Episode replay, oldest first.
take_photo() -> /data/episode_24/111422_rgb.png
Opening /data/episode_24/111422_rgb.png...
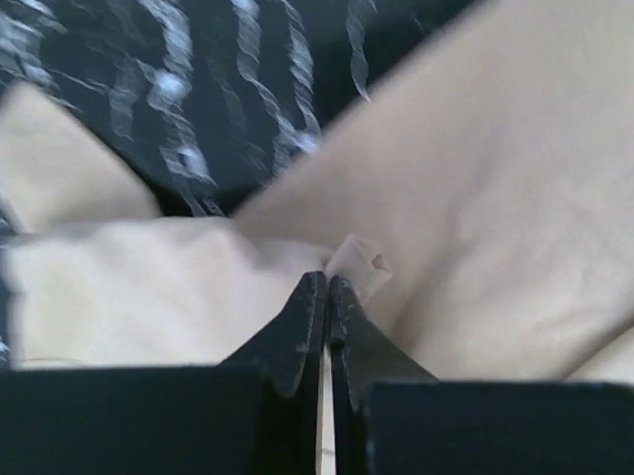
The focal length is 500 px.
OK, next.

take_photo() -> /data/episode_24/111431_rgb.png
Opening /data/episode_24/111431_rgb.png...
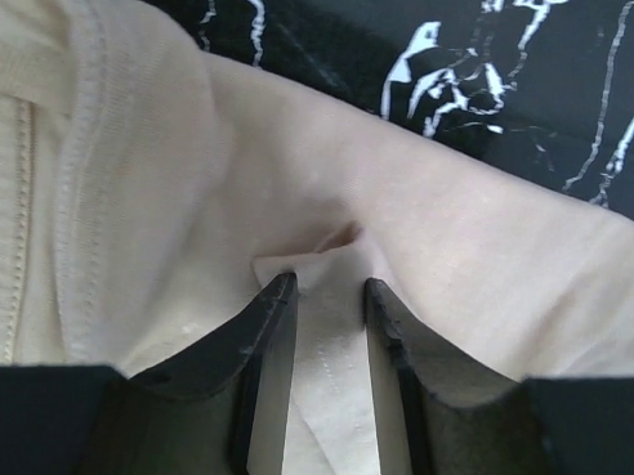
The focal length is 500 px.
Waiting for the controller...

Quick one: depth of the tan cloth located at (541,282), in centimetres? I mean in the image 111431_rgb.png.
About 20.4 cm.
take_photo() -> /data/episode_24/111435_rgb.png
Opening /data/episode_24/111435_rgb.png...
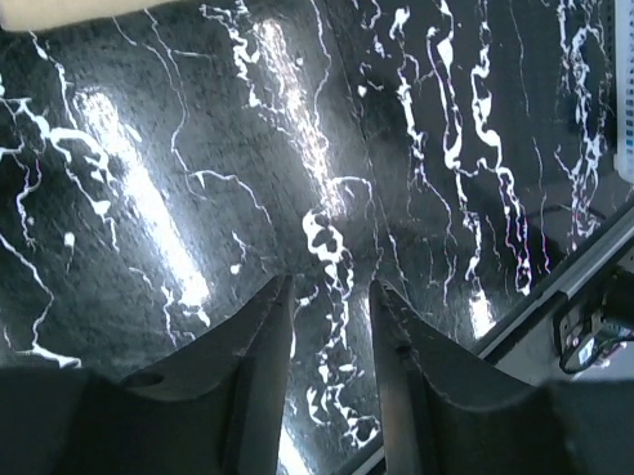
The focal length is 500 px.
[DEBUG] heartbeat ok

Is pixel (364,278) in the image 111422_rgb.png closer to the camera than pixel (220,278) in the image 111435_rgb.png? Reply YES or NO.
YES.
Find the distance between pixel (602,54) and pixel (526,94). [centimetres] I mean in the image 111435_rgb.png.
About 12.2 cm.
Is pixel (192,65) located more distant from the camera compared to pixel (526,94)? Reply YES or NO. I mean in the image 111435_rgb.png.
NO.
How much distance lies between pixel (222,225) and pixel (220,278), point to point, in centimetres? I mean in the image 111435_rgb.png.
About 3.1 cm.
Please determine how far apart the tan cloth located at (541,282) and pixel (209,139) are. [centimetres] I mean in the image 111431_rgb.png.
About 14.9 cm.
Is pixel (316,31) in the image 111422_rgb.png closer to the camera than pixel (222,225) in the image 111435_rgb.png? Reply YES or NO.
YES.
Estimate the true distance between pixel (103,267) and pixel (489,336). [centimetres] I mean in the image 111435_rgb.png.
About 34.8 cm.
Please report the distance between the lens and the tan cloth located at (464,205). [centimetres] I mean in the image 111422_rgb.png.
About 19.7 cm.
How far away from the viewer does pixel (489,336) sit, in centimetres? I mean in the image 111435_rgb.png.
About 46.5 cm.
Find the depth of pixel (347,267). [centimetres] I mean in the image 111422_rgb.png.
About 14.7 cm.
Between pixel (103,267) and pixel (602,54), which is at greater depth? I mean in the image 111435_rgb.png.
Pixel (602,54).
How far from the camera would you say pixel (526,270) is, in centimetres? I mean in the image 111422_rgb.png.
About 19.2 cm.
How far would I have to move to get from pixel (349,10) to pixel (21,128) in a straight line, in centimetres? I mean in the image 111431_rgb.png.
About 8.7 cm.
